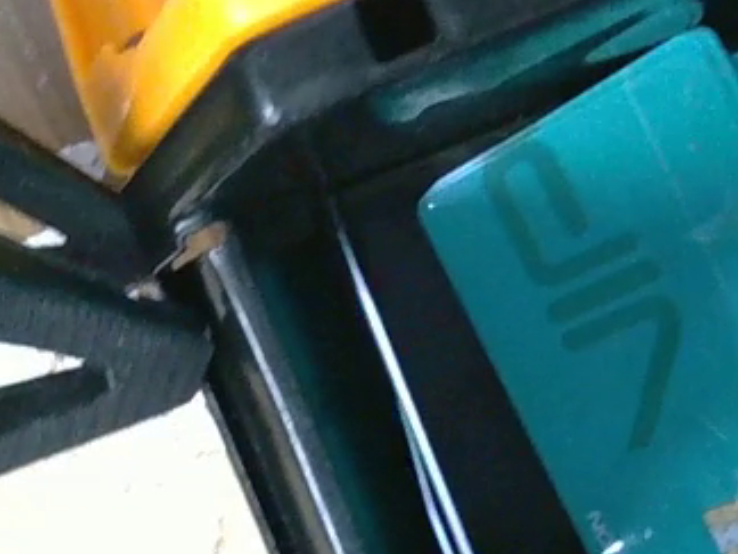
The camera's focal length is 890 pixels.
Query: Camera-to-spot at pixel (534, 514) range? (in cm) Answer in JSON.
Result: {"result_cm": 16.5}
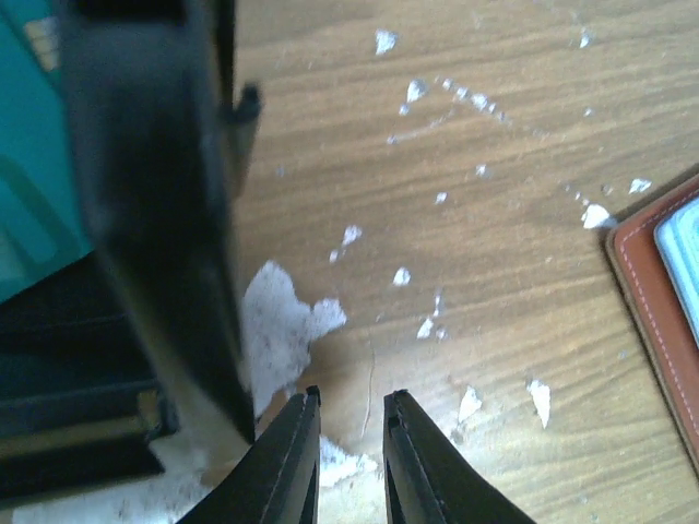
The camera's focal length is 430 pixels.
Query: Camera-to-spot at pixel (381, 436) range? (in cm) Answer in JSON.
Result: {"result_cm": 11.6}
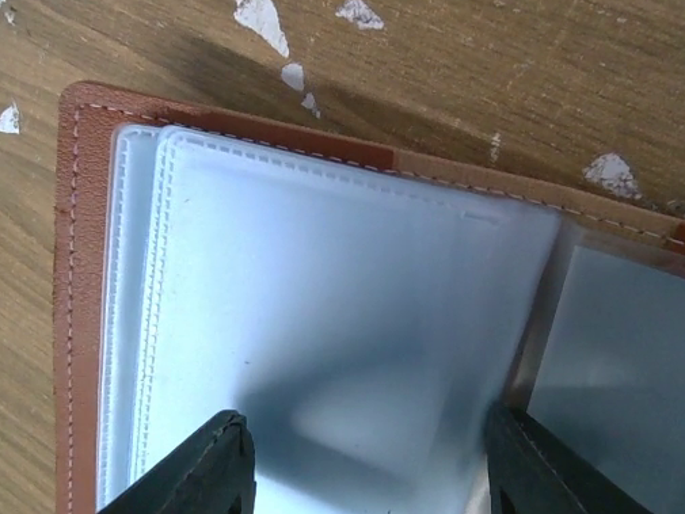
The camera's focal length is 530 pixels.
Query: Camera-to-spot at pixel (115, 114) range? (in cm) Answer in JSON.
Result: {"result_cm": 10.2}
